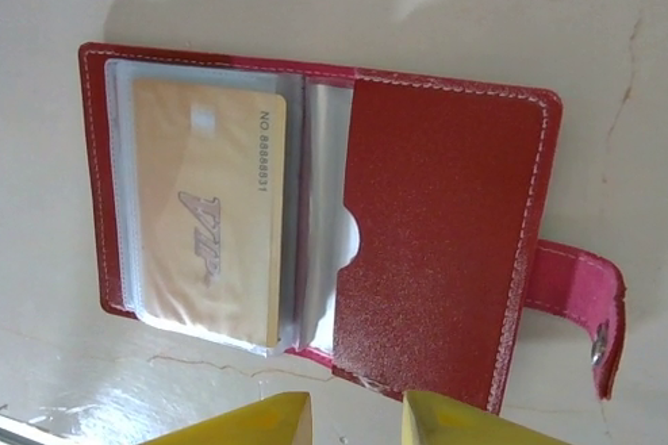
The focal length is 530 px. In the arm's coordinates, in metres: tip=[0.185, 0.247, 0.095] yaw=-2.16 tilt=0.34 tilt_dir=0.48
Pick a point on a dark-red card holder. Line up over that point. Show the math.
Dark-red card holder: at (440, 221)
Spot straight below the gripper: (430, 269)
Error right in the picture ≈ 0.002 m
Error up in the picture ≈ 0.016 m
Picture right, in the arm's axes = (cos(yaw), sin(yaw)) = (cos(-2.16), sin(-2.16)) = (-0.556, -0.831)
Picture up, in the arm's axes = (-sin(yaw), cos(yaw)) = (0.831, -0.556)
Move = error right × picture right + error up × picture up = 0.002 × (-0.556, -0.831) + 0.016 × (0.831, -0.556) = (0.012, -0.011) m
New position = tip + move = (0.185, 0.247) + (0.012, -0.011) = (0.197, 0.236) m
Length of the move = √(0.012² + (-0.011)²) = 0.016 m
Lined up already (within 0.02 m)? 0.016 < 0.02, so yes
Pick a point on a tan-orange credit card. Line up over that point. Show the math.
Tan-orange credit card: at (208, 218)
Spot straight below the gripper: (430, 269)
Error right in the picture ≈ -0.074 m
Error up in the picture ≈ 0.011 m
Picture right, in the arm's axes = (cos(yaw), sin(yaw)) = (cos(-2.16), sin(-2.16)) = (-0.556, -0.831)
Picture up, in the arm's axes = (-sin(yaw), cos(yaw)) = (0.831, -0.556)
Move = error right × picture right + error up × picture up = -0.074 × (-0.556, -0.831) + 0.011 × (0.831, -0.556) = (0.050, 0.055) m
New position = tip + move = (0.185, 0.247) + (0.050, 0.055) = (0.235, 0.302) m
Length of the move = √(0.050² + 0.055²) = 0.074 m
Lined up already (within 0.02 m)? 0.074 ≥ 0.02, so no
